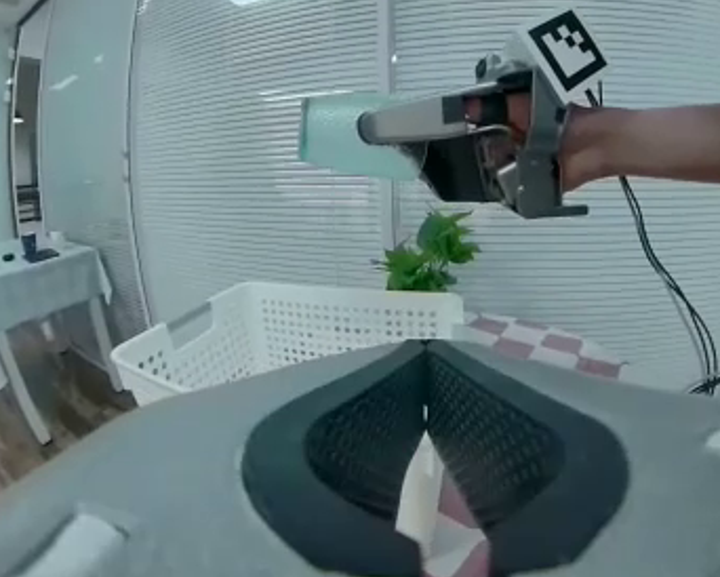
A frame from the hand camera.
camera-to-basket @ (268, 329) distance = 55.5 centimetres
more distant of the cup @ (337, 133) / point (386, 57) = Point (386, 57)
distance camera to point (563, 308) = 77.3 centimetres
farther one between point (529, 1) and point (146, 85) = Point (146, 85)
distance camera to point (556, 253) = 72.6 centimetres
